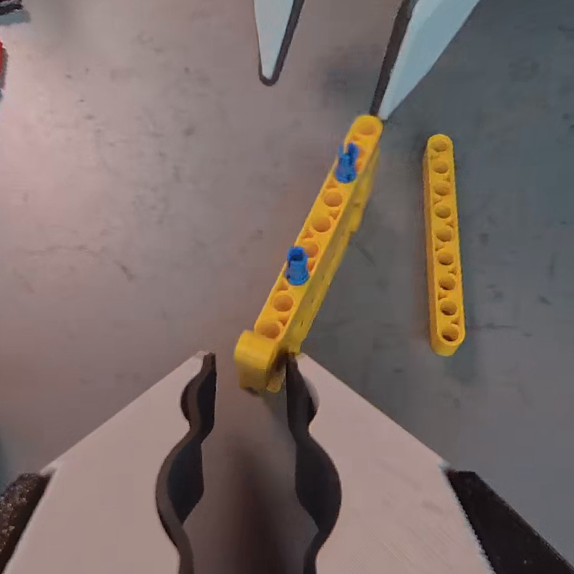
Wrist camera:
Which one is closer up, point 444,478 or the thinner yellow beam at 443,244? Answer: Comparing how far point 444,478 and the thinner yellow beam at 443,244 are from the camera, the nearer is point 444,478.
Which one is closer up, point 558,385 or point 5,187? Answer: Comparing how far point 558,385 and point 5,187 are from the camera, the nearer is point 558,385.
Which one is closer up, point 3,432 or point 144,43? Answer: Comparing how far point 3,432 and point 144,43 are from the camera, the nearer is point 3,432.
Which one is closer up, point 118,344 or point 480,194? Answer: Comparing how far point 118,344 and point 480,194 are from the camera, the nearer is point 118,344.
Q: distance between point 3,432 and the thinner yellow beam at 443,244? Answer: The 3D distance between point 3,432 and the thinner yellow beam at 443,244 comes to 0.138 m.
